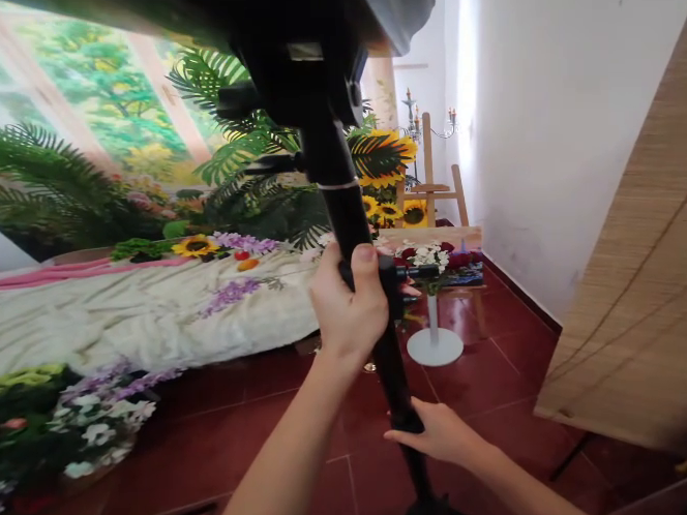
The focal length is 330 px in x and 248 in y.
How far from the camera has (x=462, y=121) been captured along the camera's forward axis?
1927 mm

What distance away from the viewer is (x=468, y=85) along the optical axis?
5.561 ft

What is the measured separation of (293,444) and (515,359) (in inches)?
65.19

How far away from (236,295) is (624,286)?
52.27 inches

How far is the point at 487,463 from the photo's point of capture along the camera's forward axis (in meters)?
0.335

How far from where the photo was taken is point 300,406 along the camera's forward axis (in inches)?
10.55

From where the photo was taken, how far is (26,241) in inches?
110.25

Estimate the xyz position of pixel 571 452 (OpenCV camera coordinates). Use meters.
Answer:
(0.844, 0.972, 1.086)

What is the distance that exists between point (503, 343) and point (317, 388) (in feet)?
5.208

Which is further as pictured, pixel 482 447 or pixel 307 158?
pixel 482 447

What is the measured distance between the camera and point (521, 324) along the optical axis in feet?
5.276

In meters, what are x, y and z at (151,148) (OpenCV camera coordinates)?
(-1.057, -0.831, 2.192)

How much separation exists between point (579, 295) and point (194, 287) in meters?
1.837

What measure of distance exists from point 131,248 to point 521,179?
2.186 metres

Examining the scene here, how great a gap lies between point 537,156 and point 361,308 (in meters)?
1.668

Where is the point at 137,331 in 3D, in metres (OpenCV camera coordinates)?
(-0.870, 0.430, 1.734)

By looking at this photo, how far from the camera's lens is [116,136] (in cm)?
210.2

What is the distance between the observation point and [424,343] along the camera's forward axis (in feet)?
5.258

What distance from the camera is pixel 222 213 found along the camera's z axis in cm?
153.5
